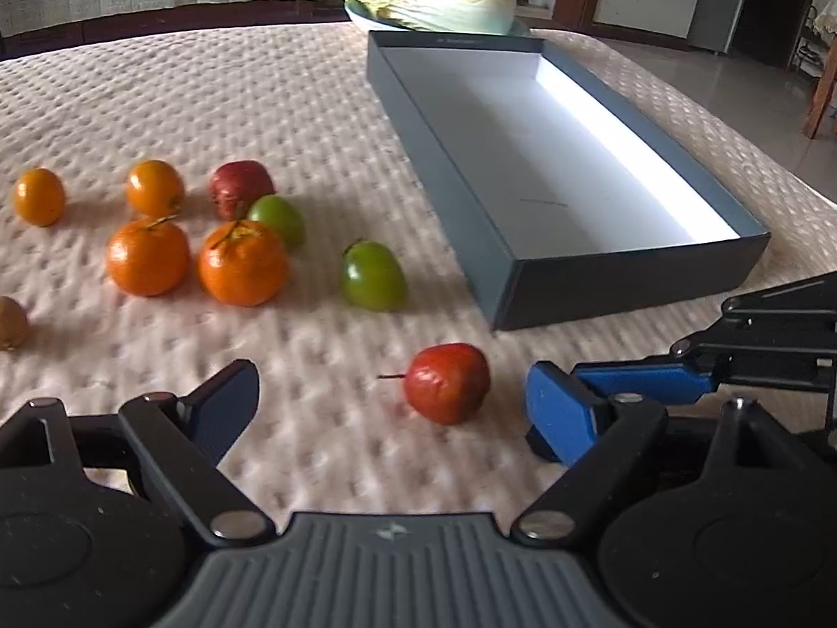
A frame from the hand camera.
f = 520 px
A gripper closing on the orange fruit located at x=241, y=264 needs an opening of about 4 cm.
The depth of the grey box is 31 cm.
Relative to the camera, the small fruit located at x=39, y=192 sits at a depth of 24 cm.
